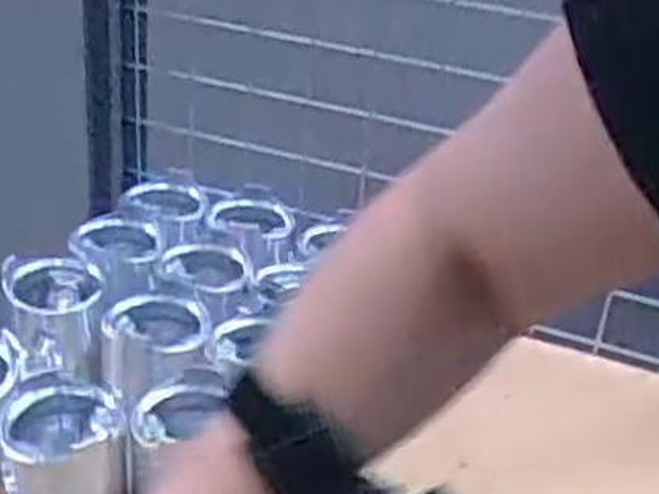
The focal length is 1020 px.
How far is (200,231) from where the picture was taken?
94.8 cm

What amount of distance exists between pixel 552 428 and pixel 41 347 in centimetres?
43.0

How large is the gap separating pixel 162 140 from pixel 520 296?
2.268ft

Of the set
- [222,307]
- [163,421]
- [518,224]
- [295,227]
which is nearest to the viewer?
[518,224]

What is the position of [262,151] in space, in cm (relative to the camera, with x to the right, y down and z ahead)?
(-6.6, -9.4, 99.2)

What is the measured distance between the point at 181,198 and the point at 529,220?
0.641 meters

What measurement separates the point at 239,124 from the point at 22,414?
15.69 inches

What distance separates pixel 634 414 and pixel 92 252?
0.485 meters

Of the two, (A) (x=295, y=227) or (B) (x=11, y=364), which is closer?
(B) (x=11, y=364)

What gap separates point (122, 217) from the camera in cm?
93.0

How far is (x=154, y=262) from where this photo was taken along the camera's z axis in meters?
0.879

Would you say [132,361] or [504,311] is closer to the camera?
[504,311]

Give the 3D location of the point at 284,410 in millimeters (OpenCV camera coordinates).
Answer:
(-17, 63, 391)

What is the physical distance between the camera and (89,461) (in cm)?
66.7

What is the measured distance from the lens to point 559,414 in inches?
33.89

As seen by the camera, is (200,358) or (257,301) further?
(257,301)

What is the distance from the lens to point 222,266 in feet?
2.970

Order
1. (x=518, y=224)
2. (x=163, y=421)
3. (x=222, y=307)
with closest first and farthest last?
1. (x=518, y=224)
2. (x=163, y=421)
3. (x=222, y=307)

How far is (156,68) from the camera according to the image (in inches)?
38.83

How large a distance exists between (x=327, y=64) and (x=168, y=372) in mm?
343

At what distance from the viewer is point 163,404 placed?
0.722 m

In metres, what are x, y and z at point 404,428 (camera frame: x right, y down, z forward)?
(0.030, 0.073, 0.410)

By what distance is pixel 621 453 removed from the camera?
85.6 centimetres
